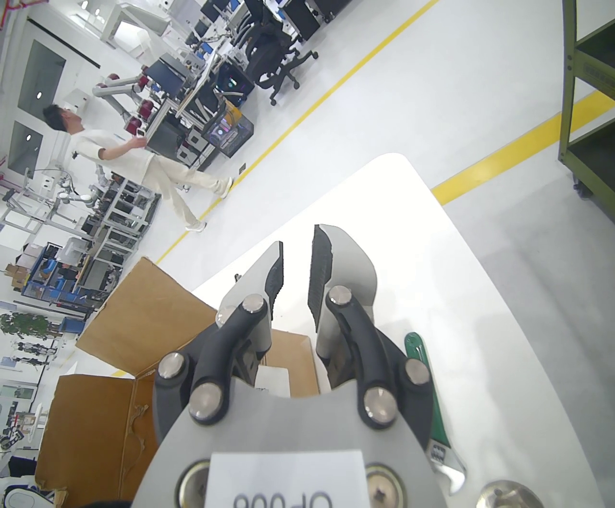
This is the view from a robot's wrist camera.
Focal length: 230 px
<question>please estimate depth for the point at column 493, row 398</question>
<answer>8.1 inches</answer>
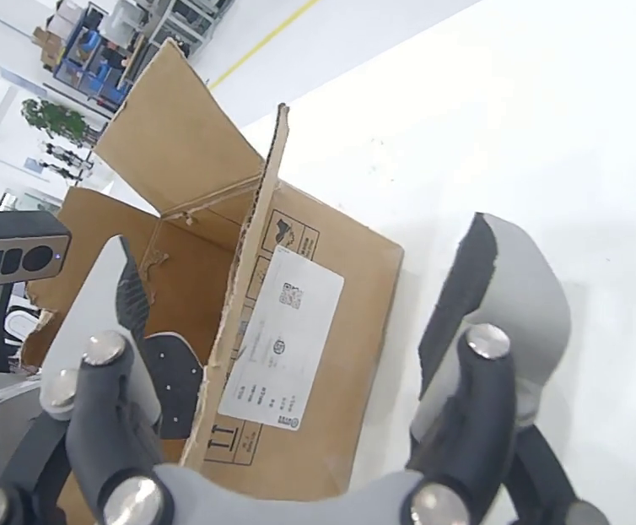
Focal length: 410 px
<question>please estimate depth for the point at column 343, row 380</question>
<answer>13.7 inches</answer>
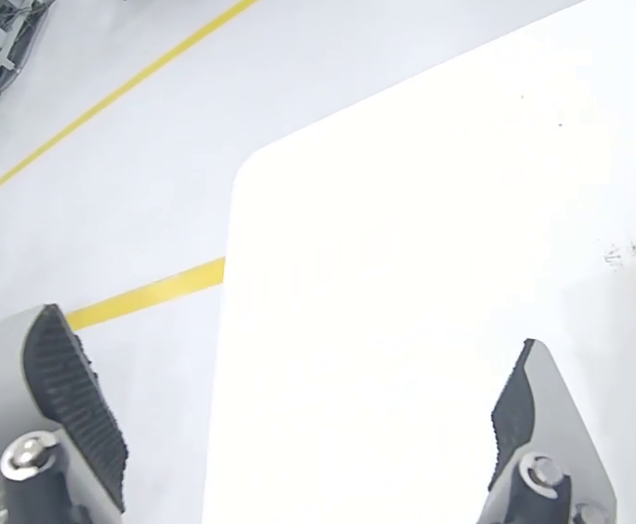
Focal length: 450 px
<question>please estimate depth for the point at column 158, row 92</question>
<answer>89.4 inches</answer>
